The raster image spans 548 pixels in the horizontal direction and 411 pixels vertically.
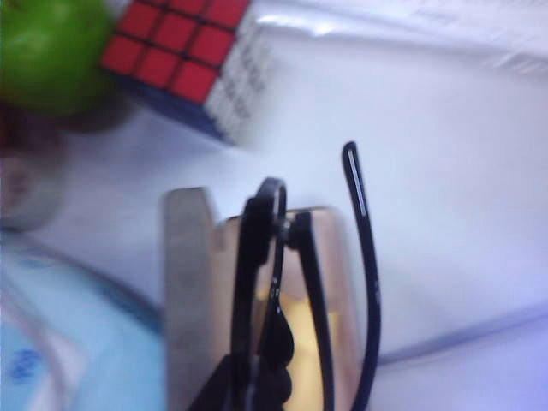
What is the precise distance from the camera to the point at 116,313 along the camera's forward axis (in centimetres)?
18.6

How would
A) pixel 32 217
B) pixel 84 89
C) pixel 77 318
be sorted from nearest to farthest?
pixel 77 318, pixel 84 89, pixel 32 217

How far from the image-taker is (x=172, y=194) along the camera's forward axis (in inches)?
5.53

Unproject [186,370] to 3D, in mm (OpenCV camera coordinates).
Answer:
(-31, 53, 126)

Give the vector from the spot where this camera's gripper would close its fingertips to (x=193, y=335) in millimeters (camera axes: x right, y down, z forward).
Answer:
(-20, 5, 34)

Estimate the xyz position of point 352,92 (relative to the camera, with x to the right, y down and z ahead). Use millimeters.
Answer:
(41, -66, 225)

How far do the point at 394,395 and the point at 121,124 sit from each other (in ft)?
0.710

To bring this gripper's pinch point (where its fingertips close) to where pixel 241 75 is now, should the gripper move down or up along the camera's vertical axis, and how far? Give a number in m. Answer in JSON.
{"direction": "up", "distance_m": 0.104}

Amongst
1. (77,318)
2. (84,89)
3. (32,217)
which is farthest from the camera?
(32,217)

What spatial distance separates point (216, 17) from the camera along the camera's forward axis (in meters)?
0.178

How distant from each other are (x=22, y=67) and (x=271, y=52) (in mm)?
129

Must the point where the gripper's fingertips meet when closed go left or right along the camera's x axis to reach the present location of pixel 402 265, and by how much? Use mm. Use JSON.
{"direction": "right", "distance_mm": 73}

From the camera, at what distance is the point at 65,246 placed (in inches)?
9.12

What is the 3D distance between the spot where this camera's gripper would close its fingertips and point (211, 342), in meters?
0.037

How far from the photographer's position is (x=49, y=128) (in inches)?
9.67

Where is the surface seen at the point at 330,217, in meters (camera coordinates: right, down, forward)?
(0.027, 0.006, 0.211)

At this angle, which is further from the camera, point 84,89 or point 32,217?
point 32,217

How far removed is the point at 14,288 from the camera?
18.8 cm

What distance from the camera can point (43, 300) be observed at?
0.187 metres

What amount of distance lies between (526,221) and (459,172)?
0.134 ft

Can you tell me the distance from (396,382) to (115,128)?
0.215 metres

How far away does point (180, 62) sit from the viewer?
0.579 ft

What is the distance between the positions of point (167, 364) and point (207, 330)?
16 mm

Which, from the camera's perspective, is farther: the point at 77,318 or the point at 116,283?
the point at 116,283

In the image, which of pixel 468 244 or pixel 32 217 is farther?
pixel 32 217

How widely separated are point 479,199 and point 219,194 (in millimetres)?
141

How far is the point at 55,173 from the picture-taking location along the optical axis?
0.239 meters
